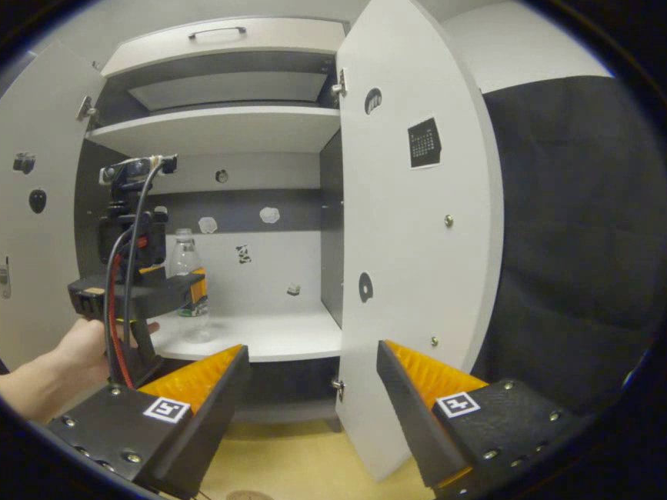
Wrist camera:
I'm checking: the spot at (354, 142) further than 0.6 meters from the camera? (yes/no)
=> no
